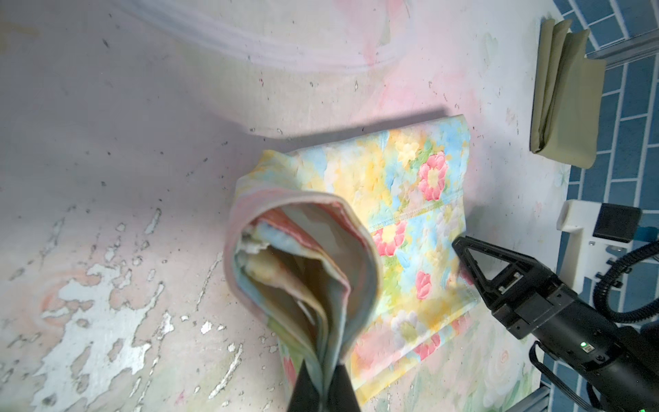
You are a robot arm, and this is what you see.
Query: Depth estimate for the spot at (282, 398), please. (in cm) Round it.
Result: 21
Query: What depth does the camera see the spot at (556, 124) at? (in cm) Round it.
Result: 39
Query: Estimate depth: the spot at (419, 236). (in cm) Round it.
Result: 25
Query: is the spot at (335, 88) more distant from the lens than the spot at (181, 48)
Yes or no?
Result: yes
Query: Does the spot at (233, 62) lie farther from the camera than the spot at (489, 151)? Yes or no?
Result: no
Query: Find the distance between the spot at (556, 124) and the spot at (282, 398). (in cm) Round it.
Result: 56
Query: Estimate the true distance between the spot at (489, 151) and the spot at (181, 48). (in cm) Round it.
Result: 40
